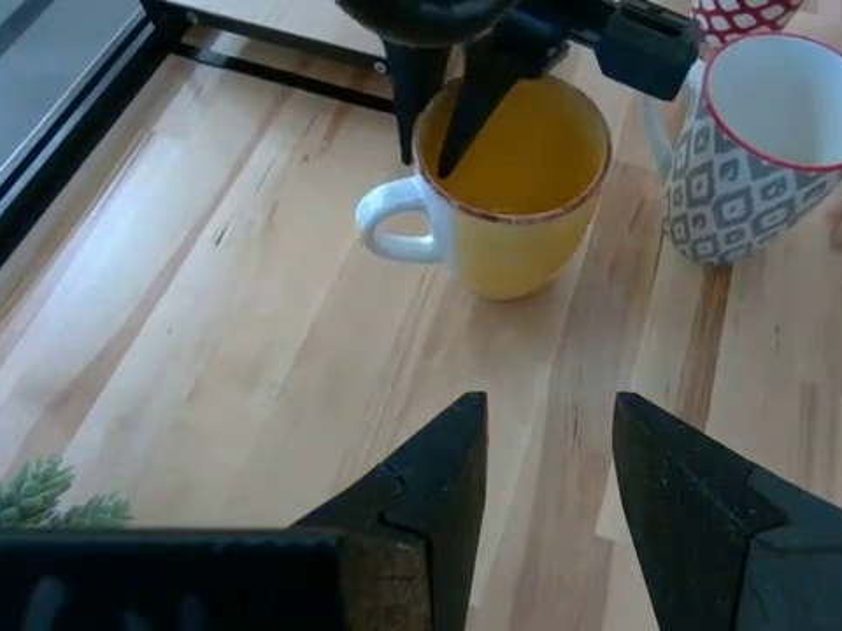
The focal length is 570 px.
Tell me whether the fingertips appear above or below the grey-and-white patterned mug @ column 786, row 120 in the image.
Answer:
In the image, the fingertips are below the grey-and-white patterned mug @ column 786, row 120.
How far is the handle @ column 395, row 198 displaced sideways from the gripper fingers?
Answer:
Roughly 6.0 cm to the left.
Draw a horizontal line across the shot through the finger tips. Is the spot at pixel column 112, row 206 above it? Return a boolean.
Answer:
True.
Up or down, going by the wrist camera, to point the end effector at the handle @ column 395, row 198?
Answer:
Up.
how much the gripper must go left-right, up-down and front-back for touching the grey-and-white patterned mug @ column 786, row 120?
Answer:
It's 13.6 cm to the right, 5.3 cm up and 22.0 cm forward.
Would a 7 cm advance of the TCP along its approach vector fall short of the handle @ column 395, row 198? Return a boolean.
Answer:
True
